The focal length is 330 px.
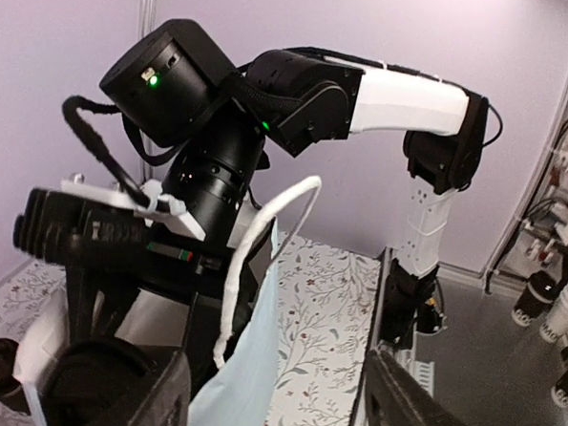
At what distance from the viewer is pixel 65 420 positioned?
124mm

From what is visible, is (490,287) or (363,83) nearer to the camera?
(363,83)

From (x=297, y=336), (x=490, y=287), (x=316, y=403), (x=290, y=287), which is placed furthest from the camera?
(x=490, y=287)

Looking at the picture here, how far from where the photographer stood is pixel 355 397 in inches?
18.10

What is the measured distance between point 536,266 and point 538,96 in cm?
52.9

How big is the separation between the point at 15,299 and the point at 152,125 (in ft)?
1.917

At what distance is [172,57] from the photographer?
16.3 cm

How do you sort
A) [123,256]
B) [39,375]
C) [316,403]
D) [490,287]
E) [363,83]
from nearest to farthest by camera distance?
[123,256]
[39,375]
[363,83]
[316,403]
[490,287]

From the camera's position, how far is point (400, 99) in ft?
0.867

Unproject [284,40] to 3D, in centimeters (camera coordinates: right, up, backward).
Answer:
(0.4, 38.1, -65.2)

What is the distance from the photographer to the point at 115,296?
0.612 feet

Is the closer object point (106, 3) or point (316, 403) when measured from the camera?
point (316, 403)

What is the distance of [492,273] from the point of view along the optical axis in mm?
730

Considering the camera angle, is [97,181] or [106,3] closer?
[106,3]

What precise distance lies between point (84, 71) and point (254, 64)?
597mm

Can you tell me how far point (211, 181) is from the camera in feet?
0.643

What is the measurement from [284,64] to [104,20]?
2.164ft

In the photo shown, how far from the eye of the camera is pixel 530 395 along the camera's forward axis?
0.449 metres

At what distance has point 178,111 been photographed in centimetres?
17.8

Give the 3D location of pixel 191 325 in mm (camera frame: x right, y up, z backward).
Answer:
(-45, -55, -147)

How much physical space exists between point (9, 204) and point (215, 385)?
0.649 metres

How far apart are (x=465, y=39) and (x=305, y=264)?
0.601 metres

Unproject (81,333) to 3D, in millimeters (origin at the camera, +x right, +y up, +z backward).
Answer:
(-117, -72, -156)
